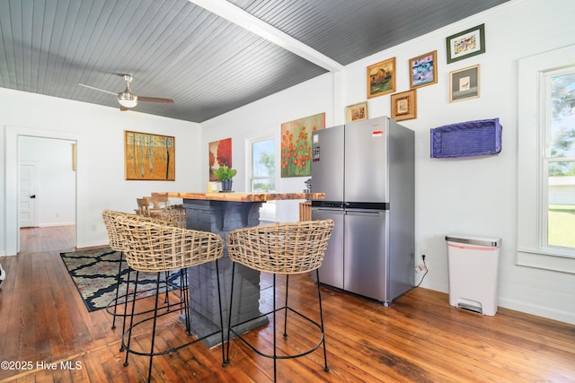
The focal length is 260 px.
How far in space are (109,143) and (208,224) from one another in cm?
478

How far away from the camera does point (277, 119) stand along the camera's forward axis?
14.9 feet

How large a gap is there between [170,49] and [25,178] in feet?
25.6

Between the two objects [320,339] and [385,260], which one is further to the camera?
[385,260]

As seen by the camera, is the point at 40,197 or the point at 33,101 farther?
the point at 40,197

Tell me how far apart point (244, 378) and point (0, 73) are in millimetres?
5238

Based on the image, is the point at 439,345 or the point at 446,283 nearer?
the point at 439,345

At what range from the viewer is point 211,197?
159 cm

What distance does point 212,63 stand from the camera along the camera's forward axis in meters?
3.45

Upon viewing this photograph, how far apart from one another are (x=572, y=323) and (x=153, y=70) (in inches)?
203

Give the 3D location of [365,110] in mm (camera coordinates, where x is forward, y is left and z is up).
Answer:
(3314, -978, 1017)

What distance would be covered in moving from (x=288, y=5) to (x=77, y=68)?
3136 mm

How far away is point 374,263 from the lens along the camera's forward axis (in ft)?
8.04

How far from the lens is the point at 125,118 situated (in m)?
5.46

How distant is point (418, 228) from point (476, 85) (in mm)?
1505

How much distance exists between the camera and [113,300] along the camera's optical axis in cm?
245

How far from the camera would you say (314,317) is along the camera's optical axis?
2135 mm

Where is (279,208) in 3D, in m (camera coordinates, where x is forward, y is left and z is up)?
(4.37, 0.13, -0.28)

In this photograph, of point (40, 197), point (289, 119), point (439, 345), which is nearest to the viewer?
point (439, 345)

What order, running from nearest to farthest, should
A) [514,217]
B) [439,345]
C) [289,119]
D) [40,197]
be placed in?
[439,345] → [514,217] → [289,119] → [40,197]

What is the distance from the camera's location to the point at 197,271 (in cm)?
195

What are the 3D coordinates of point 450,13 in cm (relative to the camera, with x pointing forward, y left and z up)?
(243, -151, 165)

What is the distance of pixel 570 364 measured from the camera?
5.17 feet
